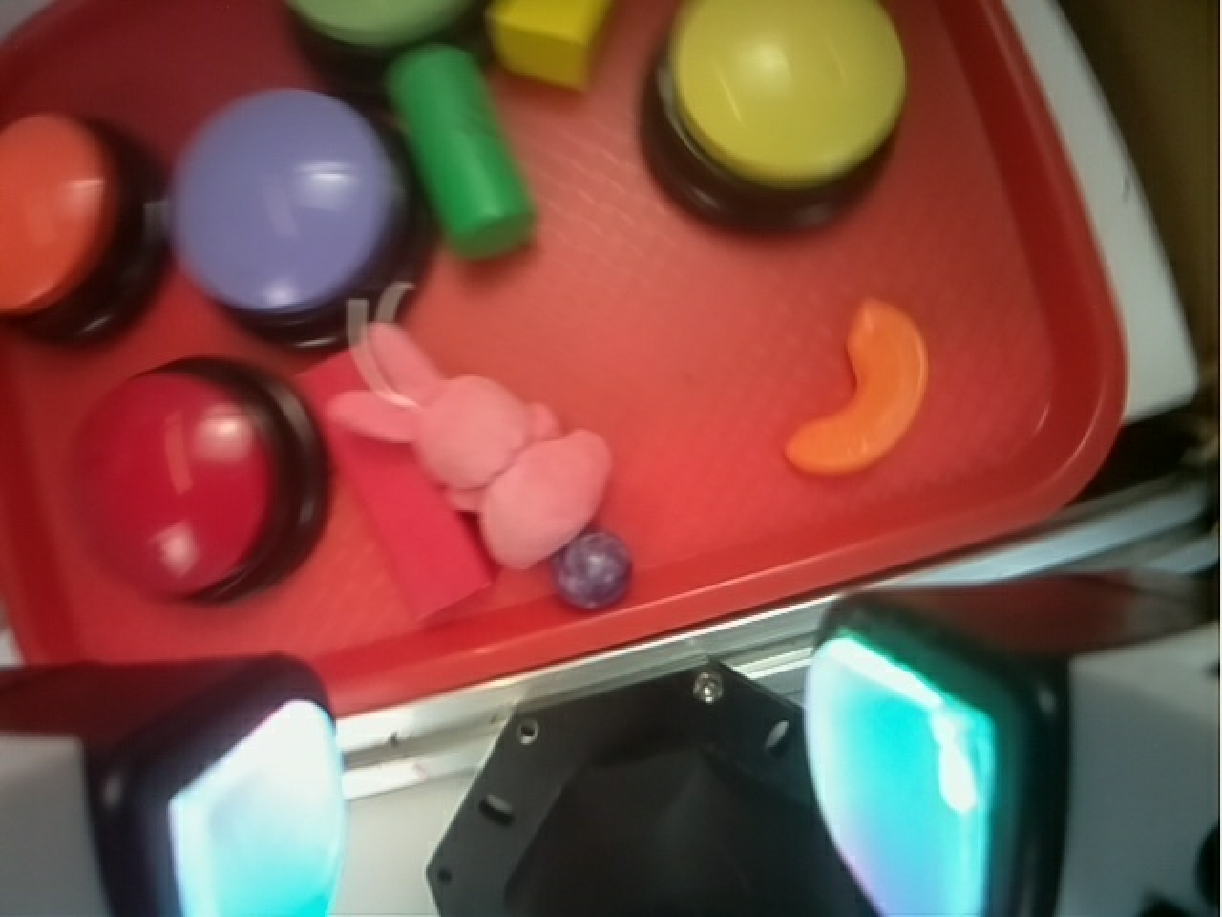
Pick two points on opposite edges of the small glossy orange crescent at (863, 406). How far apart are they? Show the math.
Actual size ≈ 5.8 cm
Opposite edges: (827, 475), (910, 318)
Apparent size = √((910 − 827)² + (475 − 318)²) = 178 px
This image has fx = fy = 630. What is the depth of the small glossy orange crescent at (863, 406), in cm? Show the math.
Depth = focal length × actual size / apparent size = 630 × 5.8 / 178 = 20.5 cm
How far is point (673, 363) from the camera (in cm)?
21.8
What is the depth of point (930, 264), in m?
0.215
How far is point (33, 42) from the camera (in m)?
0.220
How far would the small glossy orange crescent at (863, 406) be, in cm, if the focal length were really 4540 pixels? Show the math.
Depth = focal length × actual size / apparent size = 4540 × 5.8 / 178 = 147.9 cm
